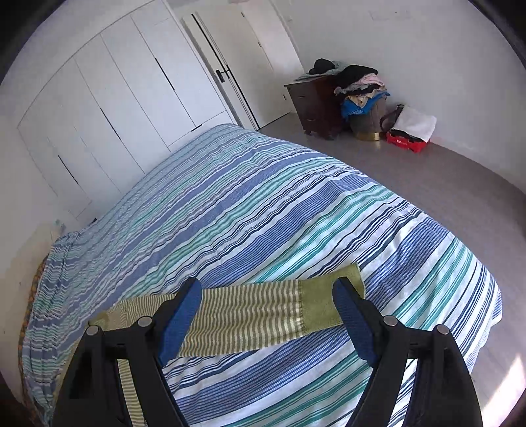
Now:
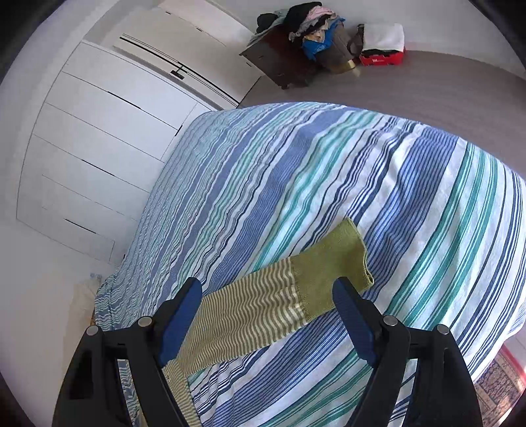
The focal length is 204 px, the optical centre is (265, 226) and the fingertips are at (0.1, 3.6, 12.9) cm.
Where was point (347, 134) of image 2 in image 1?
[369, 201]
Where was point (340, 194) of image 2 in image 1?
[353, 244]
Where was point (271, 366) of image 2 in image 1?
[254, 368]
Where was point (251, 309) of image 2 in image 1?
[247, 314]
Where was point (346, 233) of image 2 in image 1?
[352, 273]
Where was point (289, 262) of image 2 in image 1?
[296, 284]
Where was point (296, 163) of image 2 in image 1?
[320, 207]
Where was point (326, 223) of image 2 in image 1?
[336, 262]
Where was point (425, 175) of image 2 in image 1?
[419, 250]
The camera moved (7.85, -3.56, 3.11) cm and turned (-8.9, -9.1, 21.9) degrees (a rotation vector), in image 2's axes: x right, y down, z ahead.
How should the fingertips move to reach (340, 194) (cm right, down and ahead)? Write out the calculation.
In image 1: (353, 244)
Lens distortion: too large to triangulate
Estimated depth ≈ 22.6 cm
Right of the camera ≈ 8.7 cm
Down from the camera ≈ -3.7 cm
From the fingertips = (right, down, depth) - fingertips = (8.7, -3.7, 22.6) - (0.1, 3.6, 12.9) = (8.6, -7.3, 9.7) cm
If I closed now, would that point be between the fingertips? no
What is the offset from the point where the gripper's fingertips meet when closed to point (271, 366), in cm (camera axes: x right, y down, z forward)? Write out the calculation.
In image 1: (254, 368)
Lens distortion: too large to triangulate
Estimated depth ≈ 20.7 cm
Right of the camera ≈ 0.6 cm
Down from the camera ≈ 17.2 cm
From the fingertips = (right, down, depth) - fingertips = (0.6, 17.2, 20.7) - (0.1, 3.6, 12.9) = (0.5, 13.6, 7.8) cm
If I closed now, would that point be between the fingertips? no
